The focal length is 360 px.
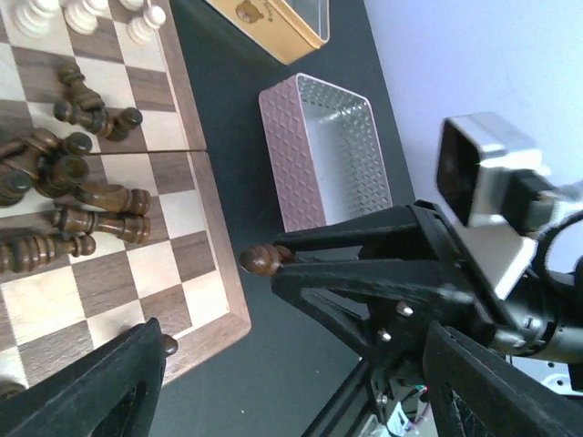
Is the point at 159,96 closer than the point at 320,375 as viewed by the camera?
Yes

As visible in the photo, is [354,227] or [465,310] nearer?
[465,310]

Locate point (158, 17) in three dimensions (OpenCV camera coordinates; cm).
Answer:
(-8.5, -12.9, 22.5)

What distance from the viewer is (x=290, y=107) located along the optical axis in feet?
1.146

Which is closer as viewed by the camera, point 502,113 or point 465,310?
point 465,310

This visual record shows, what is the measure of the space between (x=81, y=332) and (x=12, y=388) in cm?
3.6

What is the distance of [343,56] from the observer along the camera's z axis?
0.567m

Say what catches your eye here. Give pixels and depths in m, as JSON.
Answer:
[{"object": "board", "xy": [211, 241], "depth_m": 0.261}]

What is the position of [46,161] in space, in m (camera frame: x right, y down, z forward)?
(-0.119, -0.029, 0.170)

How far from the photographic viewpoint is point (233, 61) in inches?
13.85

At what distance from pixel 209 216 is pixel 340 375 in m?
0.256

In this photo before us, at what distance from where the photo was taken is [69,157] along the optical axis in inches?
6.46

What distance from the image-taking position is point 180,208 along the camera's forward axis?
244 mm

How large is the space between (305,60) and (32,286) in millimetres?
411

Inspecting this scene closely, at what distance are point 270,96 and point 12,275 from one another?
0.271 metres

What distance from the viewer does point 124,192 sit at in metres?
0.198

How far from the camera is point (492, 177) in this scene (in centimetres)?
14.5

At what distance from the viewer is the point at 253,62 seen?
37.7 centimetres
